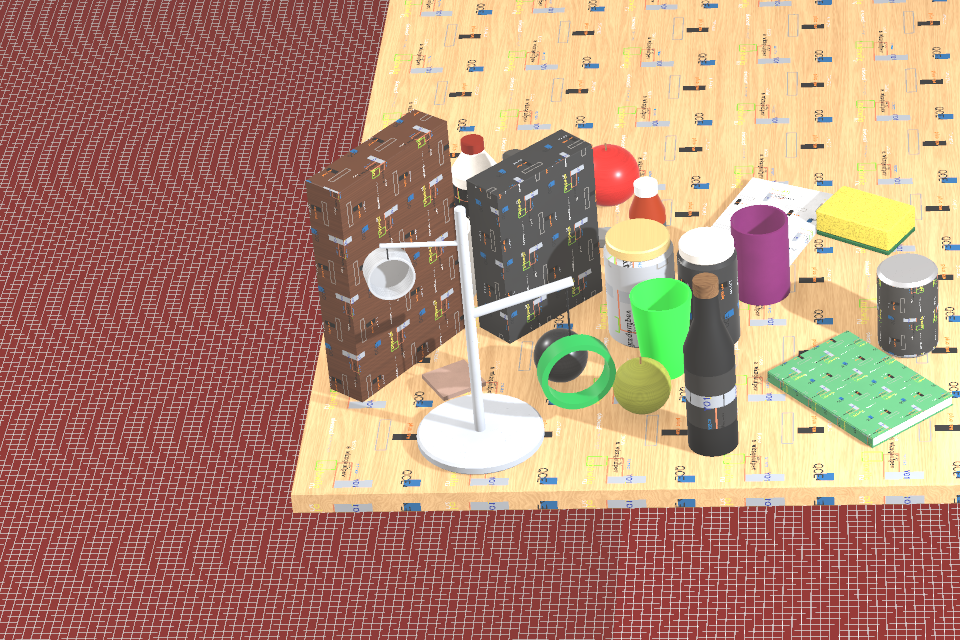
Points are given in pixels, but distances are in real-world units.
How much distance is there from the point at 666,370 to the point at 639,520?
1251 millimetres

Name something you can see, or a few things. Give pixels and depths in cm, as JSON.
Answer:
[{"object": "mug", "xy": [761, 254], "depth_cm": 454.3}]

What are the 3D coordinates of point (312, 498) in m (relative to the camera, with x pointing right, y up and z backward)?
(-0.198, -0.211, -4.333)

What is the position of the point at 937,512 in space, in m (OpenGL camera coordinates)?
(0.697, -0.293, -5.583)

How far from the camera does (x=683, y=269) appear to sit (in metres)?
4.451

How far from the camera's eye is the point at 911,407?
4.356 metres

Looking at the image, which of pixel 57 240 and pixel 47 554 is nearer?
pixel 47 554

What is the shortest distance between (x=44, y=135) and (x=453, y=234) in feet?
7.749

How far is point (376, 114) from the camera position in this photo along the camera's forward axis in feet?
16.570

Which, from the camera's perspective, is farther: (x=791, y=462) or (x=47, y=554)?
(x=47, y=554)

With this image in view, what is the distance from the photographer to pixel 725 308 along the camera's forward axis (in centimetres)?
447.1

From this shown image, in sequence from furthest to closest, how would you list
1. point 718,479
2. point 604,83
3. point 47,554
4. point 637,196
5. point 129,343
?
point 129,343 → point 47,554 → point 604,83 → point 637,196 → point 718,479

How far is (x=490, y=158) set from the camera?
4714 mm

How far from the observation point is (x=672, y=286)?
4457 mm

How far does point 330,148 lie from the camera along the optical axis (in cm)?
661.7

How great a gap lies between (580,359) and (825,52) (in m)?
0.854

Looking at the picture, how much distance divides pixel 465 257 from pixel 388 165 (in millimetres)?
189

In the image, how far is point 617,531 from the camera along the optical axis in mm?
5605
